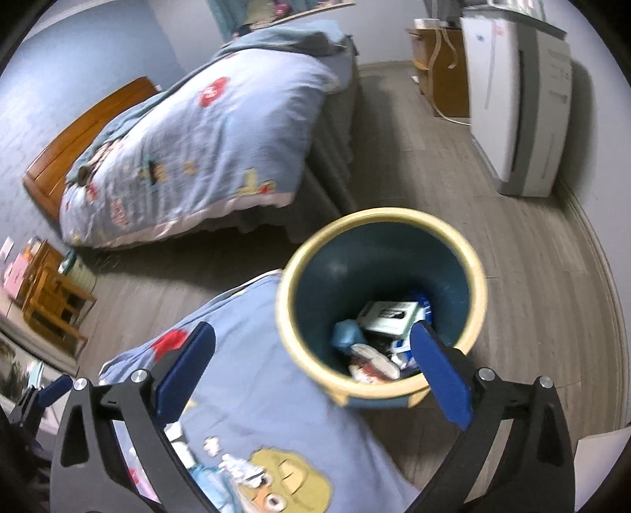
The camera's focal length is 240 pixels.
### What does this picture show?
A robot gripper is over a bin with some rubbish in it, in a bedroom with a bed, a blue cartoon-print cloth on the floor and a tall white appliance.

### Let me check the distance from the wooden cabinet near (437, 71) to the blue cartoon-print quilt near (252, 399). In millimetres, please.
Around 1360 millimetres.

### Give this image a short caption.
Gripper over a bin in a bedroom

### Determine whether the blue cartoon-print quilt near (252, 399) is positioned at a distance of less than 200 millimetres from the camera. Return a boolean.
False

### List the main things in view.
Bed, printed bedding, bin with rubbish, white appliance, wooden furniture, gripper jaws

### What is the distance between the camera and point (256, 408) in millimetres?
Around 258 millimetres.

